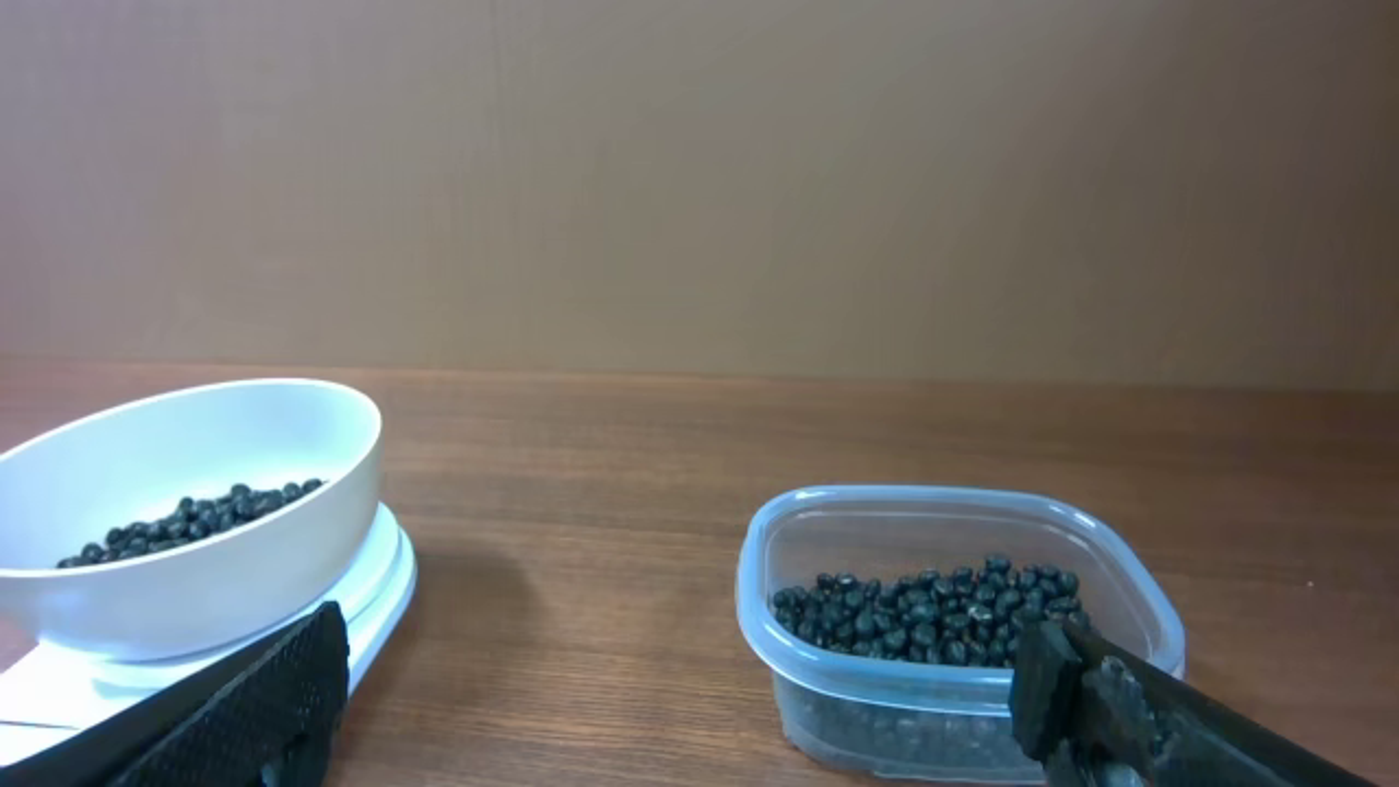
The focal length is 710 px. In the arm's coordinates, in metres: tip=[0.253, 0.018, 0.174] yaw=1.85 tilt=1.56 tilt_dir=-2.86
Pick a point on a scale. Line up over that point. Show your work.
Scale: at (66, 687)
Where the gripper would land: below the picture
Offset right in the picture ≈ -0.268 m
Offset up in the picture ≈ 0.142 m
Picture right, in the arm's axes = (cos(yaw), sin(yaw)) = (cos(1.85), sin(1.85)) = (-0.276, 0.961)
Picture up, in the arm's axes = (-sin(yaw), cos(yaw)) = (-0.961, -0.276)
Move = offset right × picture right + offset up × picture up = -0.268 × (-0.276, 0.961) + 0.142 × (-0.961, -0.276) = (-0.062, -0.297) m
Target = tip + move = (0.253, 0.018) + (-0.062, -0.297) = (0.191, -0.279) m
Length of the move = √((-0.062)² + (-0.297)²) = 0.303 m
Lined up to begin with (within 0.02 m)? 0.303 ≥ 0.02, so no
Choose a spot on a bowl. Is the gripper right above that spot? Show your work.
Bowl: at (259, 433)
Where the gripper would land: below the picture
Offset right in the picture ≈ -0.243 m
Offset up in the picture ≈ 0.269 m
Picture right, in the arm's axes = (cos(yaw), sin(yaw)) = (cos(1.85), sin(1.85)) = (-0.276, 0.961)
Picture up, in the arm's axes = (-sin(yaw), cos(yaw)) = (-0.961, -0.276)
Move = offset right × picture right + offset up × picture up = -0.243 × (-0.276, 0.961) + 0.269 × (-0.961, -0.276) = (-0.191, -0.308) m
Target = tip + move = (0.253, 0.018) + (-0.191, -0.308) = (0.062, -0.290) m
Length of the move = √((-0.191)² + (-0.308)²) = 0.362 m
Lined up (within 0.02 m)? 0.362 ≥ 0.02, so no
